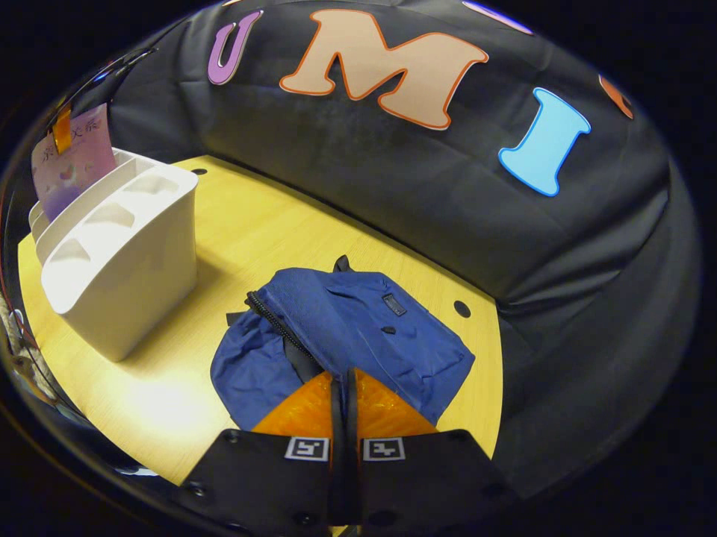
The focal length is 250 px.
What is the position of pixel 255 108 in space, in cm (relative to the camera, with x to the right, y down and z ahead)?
(-26.0, -48.3, 44.9)

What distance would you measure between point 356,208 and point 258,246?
28.1 centimetres

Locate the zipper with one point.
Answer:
(275, 322)

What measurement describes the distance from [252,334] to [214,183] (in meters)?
0.524

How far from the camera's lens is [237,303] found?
317 mm

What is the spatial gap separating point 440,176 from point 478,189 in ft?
0.287

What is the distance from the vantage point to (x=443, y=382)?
30.0 centimetres

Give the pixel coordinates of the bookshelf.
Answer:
[122,254]

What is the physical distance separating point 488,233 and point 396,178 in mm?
254

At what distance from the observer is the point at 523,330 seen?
24.13 inches

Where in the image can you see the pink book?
(73, 160)

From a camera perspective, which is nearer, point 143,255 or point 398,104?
point 143,255

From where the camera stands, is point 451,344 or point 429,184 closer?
point 451,344

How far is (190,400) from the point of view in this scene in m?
0.183

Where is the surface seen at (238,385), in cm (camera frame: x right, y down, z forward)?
(-12.9, 14.4, 20.6)

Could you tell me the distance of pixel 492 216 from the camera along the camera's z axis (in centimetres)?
46.3

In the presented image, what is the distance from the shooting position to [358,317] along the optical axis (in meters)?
0.363

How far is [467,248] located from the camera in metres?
0.546

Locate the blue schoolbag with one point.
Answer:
[345, 335]

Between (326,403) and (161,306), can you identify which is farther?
(161,306)

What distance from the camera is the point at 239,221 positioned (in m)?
0.459
